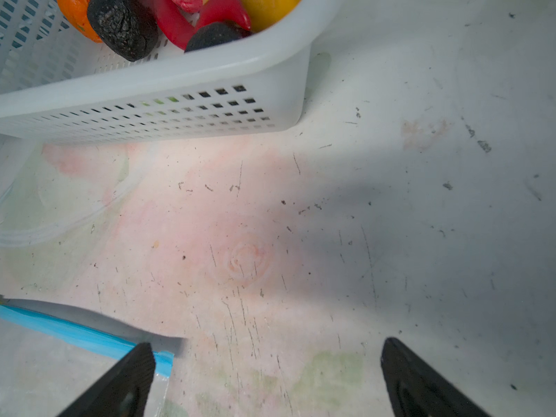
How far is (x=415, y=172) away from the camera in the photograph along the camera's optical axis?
0.165 meters

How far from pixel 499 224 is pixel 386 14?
0.169 m

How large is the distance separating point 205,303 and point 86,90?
153mm

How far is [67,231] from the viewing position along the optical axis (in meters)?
0.240

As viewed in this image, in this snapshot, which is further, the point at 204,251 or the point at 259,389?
the point at 204,251

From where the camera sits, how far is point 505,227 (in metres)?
0.145

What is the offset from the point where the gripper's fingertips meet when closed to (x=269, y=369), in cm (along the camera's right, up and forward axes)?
(0.1, -4.9, 6.5)

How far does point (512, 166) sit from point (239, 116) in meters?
0.173

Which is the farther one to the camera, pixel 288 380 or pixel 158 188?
pixel 158 188

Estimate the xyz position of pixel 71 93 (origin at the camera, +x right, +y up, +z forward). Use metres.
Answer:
(-0.125, 0.064, 0.137)

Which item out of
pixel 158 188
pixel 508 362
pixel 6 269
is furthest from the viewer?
pixel 6 269

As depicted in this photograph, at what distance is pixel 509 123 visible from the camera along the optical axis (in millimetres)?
159

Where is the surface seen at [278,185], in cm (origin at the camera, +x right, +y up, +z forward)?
(0.1, 1.7, 18.9)

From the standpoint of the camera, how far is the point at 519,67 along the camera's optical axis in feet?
0.543

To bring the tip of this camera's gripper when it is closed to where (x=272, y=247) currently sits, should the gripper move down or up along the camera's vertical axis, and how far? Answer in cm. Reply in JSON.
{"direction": "up", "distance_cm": 2.6}

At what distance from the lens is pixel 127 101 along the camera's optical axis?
150 millimetres

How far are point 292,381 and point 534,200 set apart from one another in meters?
0.178

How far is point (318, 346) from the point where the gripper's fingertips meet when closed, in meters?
0.076

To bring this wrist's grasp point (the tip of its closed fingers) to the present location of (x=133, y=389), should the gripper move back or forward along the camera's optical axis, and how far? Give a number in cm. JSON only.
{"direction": "back", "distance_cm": 1.8}

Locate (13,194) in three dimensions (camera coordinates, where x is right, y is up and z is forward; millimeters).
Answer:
(-338, 17, 281)

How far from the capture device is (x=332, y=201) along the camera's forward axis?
0.175m

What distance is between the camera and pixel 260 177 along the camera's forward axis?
19.4 cm

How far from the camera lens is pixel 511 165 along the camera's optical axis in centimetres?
15.3

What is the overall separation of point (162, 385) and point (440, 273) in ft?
0.690

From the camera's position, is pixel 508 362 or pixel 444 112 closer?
pixel 508 362

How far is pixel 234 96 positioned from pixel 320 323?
0.144 metres

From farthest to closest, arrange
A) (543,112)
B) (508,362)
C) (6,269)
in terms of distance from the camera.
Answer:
(6,269), (543,112), (508,362)
